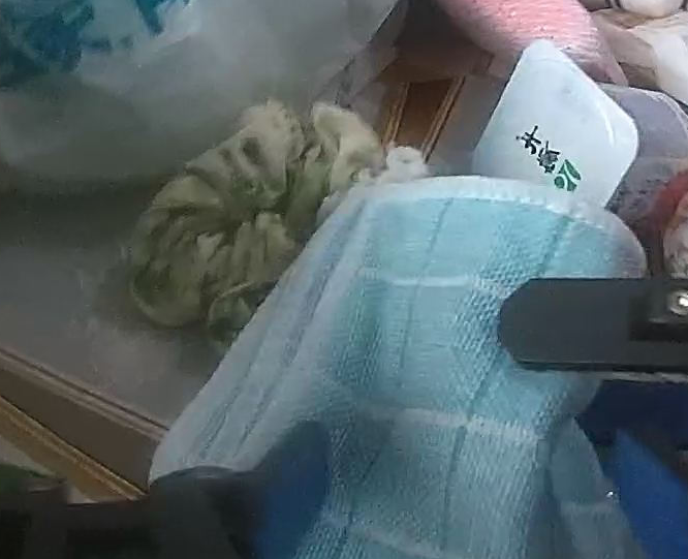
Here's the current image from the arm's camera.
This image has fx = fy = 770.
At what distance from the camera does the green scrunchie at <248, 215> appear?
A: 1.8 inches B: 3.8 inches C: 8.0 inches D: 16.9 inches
C
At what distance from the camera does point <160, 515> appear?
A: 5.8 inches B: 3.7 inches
B
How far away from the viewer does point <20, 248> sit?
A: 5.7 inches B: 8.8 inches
B
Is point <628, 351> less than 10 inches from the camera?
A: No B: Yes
B
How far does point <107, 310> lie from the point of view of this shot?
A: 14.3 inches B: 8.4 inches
B
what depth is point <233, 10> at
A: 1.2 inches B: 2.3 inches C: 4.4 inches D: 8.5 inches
D
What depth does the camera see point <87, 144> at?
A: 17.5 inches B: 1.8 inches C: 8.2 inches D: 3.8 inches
C
